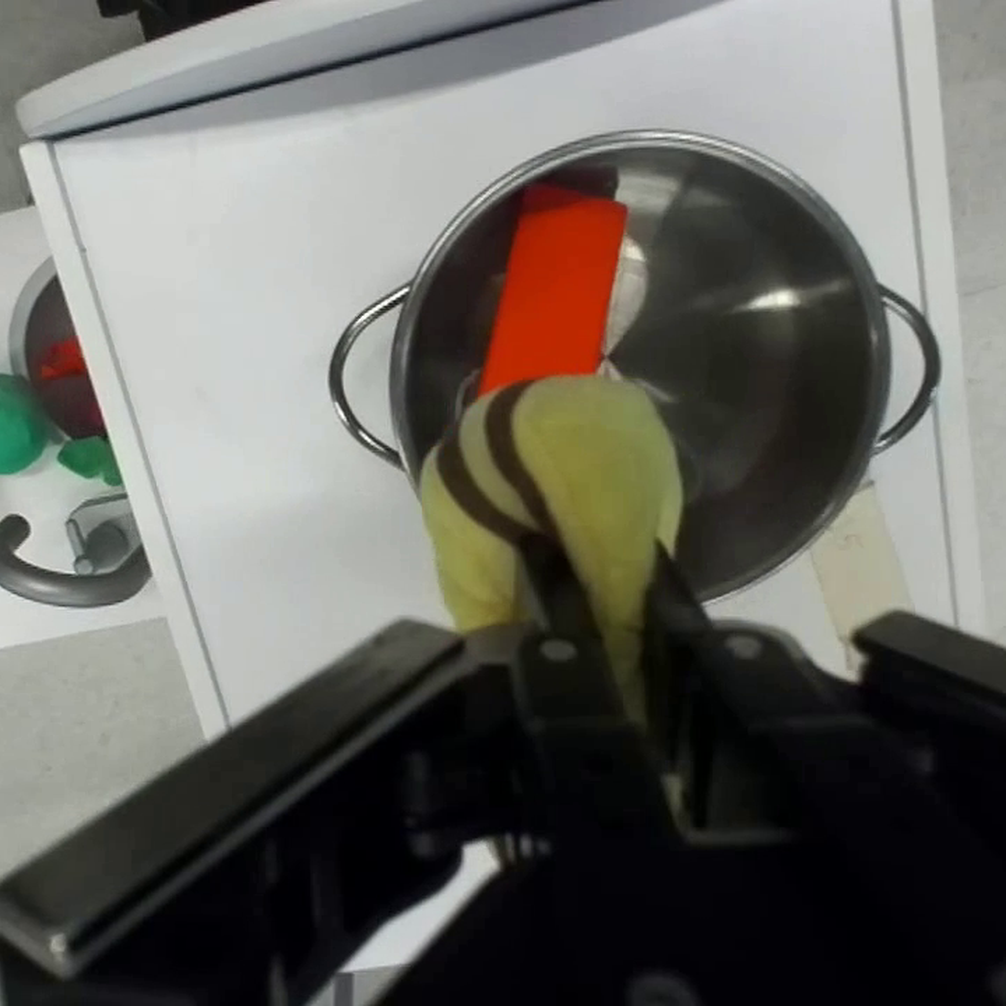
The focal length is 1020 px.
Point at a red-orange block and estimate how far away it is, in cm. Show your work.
Position in the image: (559, 285)
Edges: (501, 287), (607, 311)
Apparent size = √((607 − 501)² + (311 − 287)²) = 109 px
Actual size ≈ 2.9 cm
Depth = focal length × actual size / apparent size = 1020 × 2.9 / 109 = 27.1 cm
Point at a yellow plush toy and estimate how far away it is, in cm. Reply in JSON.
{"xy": [600, 446], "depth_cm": 17.0}
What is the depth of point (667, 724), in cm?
13.9
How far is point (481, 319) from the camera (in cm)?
29.4
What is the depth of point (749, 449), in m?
0.292
